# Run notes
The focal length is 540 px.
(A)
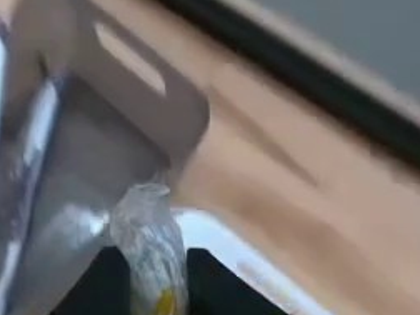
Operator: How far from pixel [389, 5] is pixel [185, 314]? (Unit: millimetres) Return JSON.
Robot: {"answer_mm": 1588}
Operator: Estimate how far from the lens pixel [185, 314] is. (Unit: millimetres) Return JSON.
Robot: {"answer_mm": 90}
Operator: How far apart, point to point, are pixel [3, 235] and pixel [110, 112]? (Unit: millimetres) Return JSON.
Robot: {"answer_mm": 112}
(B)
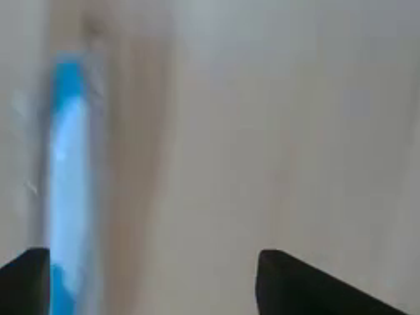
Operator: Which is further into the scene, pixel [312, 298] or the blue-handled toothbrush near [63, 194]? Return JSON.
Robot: {"answer": "blue-handled toothbrush near [63, 194]"}
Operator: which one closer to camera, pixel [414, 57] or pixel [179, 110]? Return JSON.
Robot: {"answer": "pixel [179, 110]"}
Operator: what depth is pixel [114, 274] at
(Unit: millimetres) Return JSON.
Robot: {"answer_mm": 174}
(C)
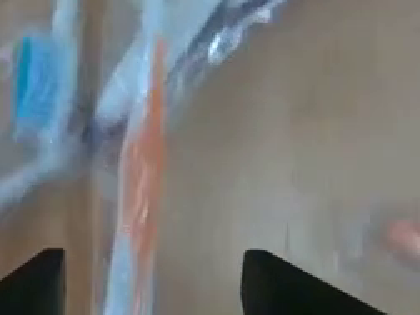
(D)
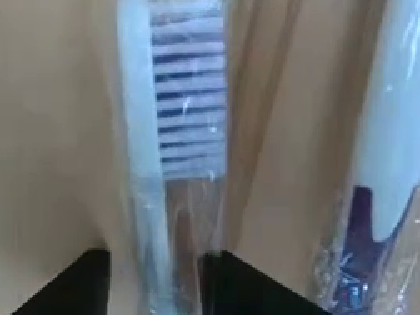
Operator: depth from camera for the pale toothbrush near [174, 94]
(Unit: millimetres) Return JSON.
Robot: {"answer_mm": 84}
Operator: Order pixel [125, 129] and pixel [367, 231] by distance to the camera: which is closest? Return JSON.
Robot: {"answer": "pixel [125, 129]"}
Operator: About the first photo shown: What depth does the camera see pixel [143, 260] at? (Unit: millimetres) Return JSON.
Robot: {"answer_mm": 101}
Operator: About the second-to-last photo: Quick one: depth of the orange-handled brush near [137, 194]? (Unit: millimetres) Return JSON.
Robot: {"answer_mm": 148}
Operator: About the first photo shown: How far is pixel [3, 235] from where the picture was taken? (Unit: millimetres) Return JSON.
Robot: {"answer_mm": 293}
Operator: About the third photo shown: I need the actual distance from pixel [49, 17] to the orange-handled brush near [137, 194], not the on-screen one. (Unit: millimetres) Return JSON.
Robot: {"answer_mm": 61}
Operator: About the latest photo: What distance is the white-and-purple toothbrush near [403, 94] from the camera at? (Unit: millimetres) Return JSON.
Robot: {"answer_mm": 98}
